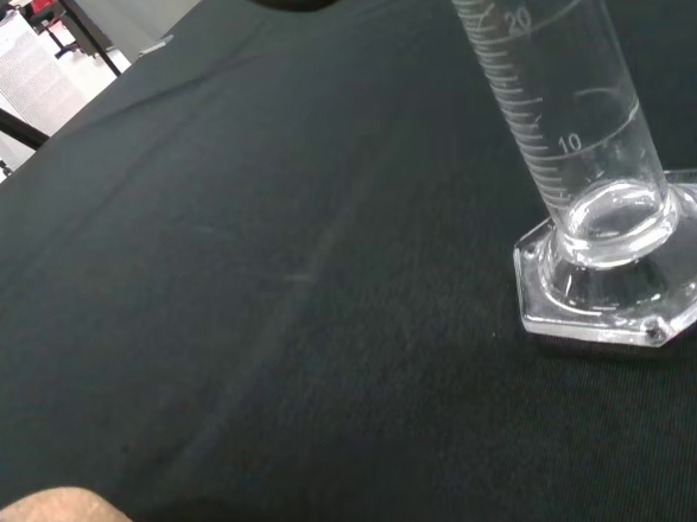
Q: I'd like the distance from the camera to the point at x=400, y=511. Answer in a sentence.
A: The photo places the point at x=400, y=511 at a depth of 16.5 centimetres.
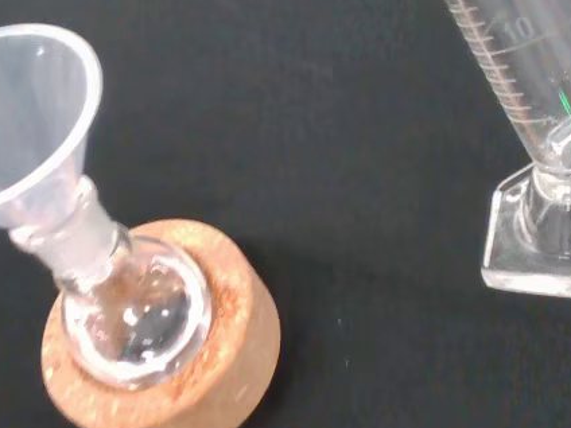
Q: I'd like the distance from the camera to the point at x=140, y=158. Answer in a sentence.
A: The photo places the point at x=140, y=158 at a depth of 37.2 centimetres.
